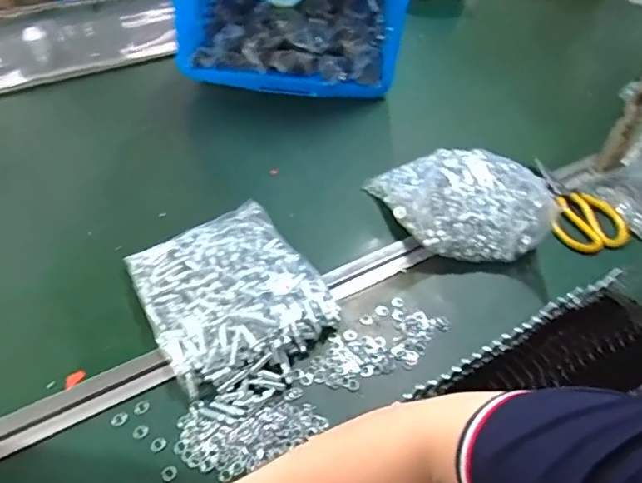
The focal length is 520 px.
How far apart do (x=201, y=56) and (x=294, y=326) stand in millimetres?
559

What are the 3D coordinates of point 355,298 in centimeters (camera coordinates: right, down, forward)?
(4.2, 6.9, 63.1)

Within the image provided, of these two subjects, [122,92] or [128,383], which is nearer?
[128,383]

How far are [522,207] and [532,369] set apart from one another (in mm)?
225

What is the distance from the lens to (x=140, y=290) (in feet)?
2.03

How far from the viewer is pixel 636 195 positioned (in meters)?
0.77

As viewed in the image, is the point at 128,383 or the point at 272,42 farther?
the point at 272,42

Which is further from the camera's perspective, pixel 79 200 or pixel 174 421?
pixel 79 200

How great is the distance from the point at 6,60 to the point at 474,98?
1107mm

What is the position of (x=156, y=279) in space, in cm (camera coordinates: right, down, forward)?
(-19.6, 4.5, 62.0)

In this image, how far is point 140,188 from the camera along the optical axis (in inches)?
32.70

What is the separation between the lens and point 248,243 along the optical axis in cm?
68.8

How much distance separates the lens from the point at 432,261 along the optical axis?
0.68 m

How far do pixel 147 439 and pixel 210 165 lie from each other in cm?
44.2

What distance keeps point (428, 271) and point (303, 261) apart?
0.17 metres

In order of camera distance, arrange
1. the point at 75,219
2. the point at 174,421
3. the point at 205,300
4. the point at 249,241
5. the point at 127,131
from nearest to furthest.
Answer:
the point at 174,421 < the point at 205,300 < the point at 249,241 < the point at 75,219 < the point at 127,131

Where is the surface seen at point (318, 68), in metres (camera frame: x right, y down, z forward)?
(-0.004, -0.313, 0.942)

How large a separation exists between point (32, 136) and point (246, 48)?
402 mm

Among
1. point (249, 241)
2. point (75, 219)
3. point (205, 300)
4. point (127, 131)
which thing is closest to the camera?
point (205, 300)

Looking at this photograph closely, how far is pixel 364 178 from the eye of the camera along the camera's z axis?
30.75 inches

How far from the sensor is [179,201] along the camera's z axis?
0.81 meters

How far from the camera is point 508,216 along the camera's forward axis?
694 millimetres

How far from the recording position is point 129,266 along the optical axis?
0.64 metres
